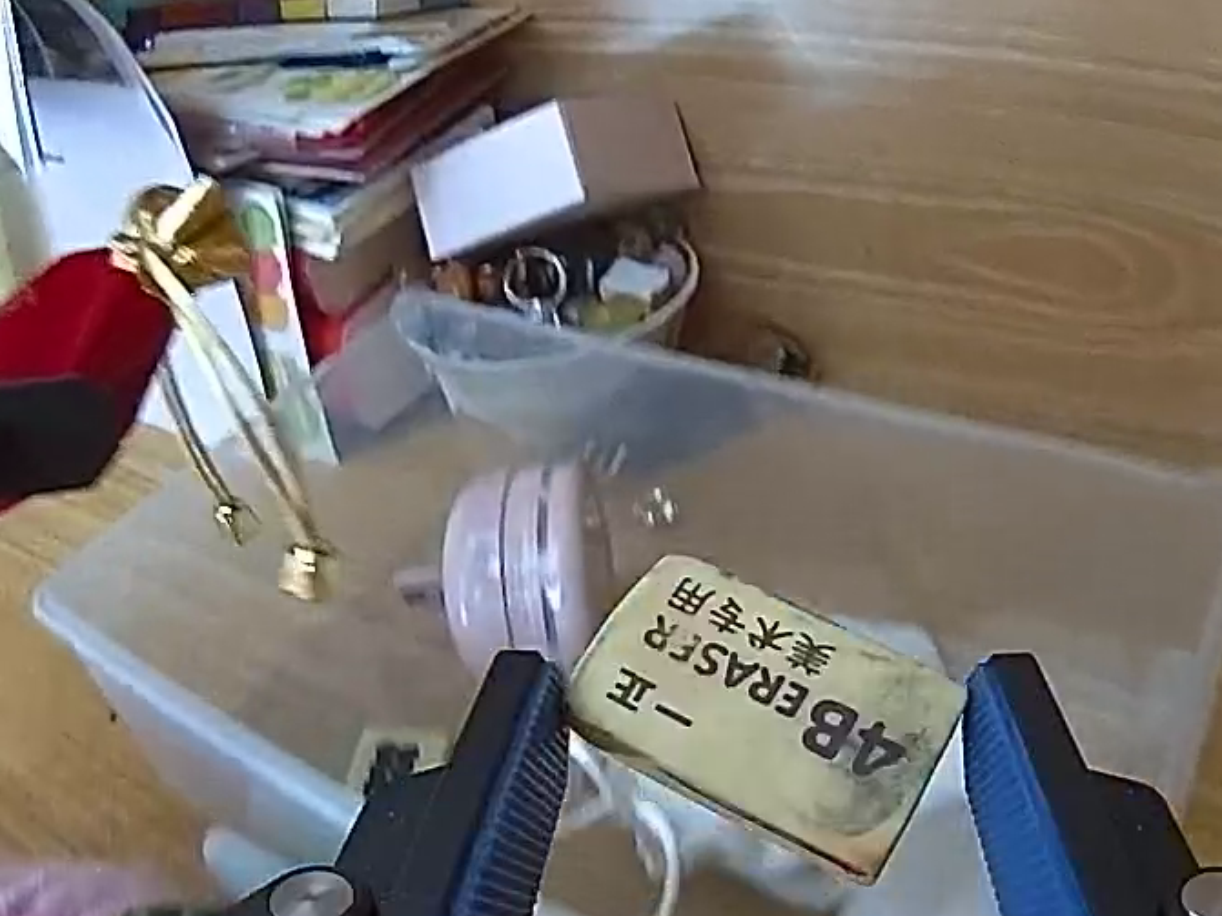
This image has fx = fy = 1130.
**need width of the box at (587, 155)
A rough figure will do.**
Around 4cm.

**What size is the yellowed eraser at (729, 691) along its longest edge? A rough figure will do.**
Around 4cm.

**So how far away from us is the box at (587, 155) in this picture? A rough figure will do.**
Around 35cm.

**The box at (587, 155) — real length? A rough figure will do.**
Around 10cm.

